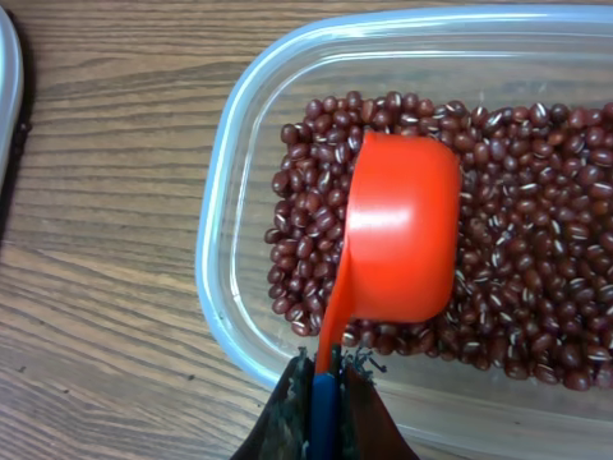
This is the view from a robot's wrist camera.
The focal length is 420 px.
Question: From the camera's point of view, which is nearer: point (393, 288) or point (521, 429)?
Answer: Of point (521, 429) and point (393, 288), the one nearer the lens is point (393, 288).

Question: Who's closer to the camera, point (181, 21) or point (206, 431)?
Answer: Between point (181, 21) and point (206, 431), the one that comes first in depth is point (206, 431).

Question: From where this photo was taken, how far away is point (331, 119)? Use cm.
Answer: Point (331, 119) sits 15.7 cm from the camera.

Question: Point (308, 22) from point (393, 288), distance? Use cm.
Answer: A string stretched from point (308, 22) to point (393, 288) would measure 16.4 cm.

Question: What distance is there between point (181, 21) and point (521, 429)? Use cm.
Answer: The segment joining point (181, 21) and point (521, 429) has a length of 26.6 cm.

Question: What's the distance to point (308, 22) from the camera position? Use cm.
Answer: The range from the camera to point (308, 22) is 21.4 cm.

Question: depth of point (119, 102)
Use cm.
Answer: From the viewpoint of this photo, point (119, 102) is 24.7 cm away.

